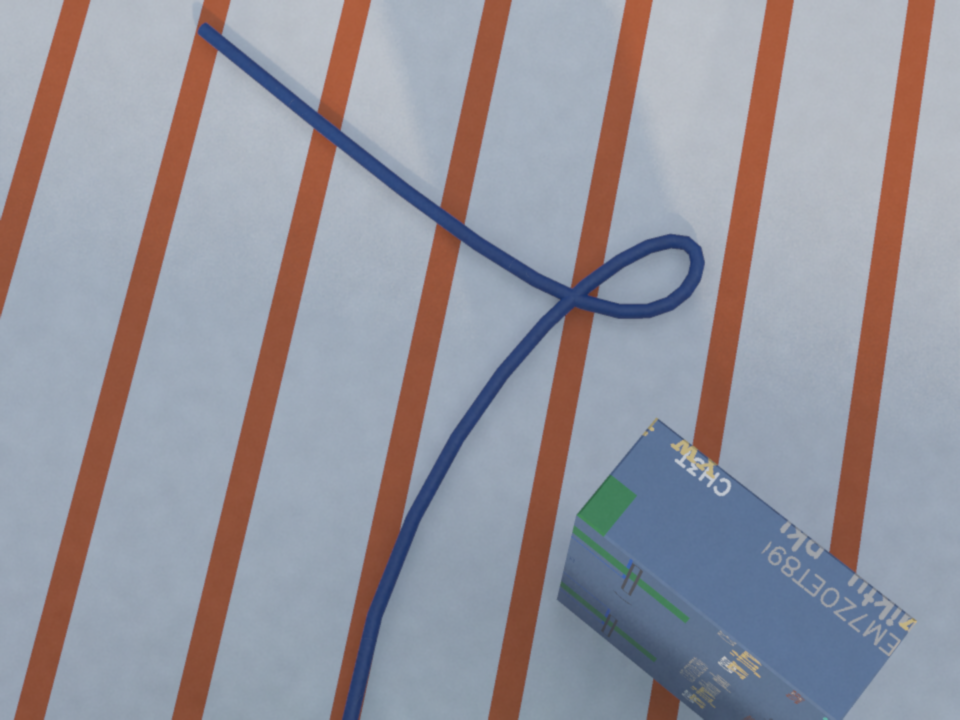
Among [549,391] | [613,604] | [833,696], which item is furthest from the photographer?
[549,391]

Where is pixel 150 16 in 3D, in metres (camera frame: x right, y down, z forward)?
(-0.143, -0.149, 0.756)

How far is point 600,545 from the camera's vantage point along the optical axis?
526mm

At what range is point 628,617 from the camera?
598mm

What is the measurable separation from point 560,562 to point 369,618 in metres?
0.078

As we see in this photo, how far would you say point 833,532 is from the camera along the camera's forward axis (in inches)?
27.20

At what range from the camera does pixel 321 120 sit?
735 mm

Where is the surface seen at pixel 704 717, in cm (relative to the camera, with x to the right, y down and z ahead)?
(8.6, 13.6, 66.5)

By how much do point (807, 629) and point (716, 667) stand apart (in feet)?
0.202

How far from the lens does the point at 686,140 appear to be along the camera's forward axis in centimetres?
73.7

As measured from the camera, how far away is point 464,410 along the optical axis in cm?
70.6

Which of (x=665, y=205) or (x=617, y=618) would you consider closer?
(x=617, y=618)

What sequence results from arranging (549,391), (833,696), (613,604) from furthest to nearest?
1. (549,391)
2. (613,604)
3. (833,696)

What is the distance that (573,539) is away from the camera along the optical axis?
550mm

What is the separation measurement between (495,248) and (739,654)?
254 mm

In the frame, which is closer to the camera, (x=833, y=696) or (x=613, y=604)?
(x=833, y=696)

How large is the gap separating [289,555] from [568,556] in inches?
5.95

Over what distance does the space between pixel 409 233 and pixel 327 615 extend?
162 mm

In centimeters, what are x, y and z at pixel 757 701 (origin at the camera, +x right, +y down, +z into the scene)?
(8.9, 10.9, 55.6)

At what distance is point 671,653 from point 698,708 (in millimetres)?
69

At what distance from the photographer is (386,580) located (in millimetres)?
681

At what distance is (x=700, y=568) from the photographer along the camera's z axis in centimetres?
50.8

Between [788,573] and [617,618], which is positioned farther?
[617,618]
